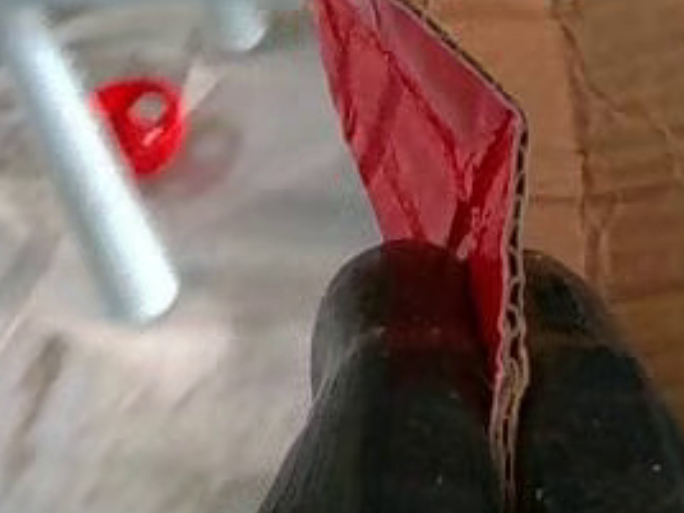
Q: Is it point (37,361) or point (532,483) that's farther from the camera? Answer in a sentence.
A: Point (37,361) lies farther out.
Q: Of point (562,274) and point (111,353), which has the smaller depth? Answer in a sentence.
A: Point (562,274) is the nearer one.
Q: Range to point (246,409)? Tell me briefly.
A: About 104.1 cm from the camera.
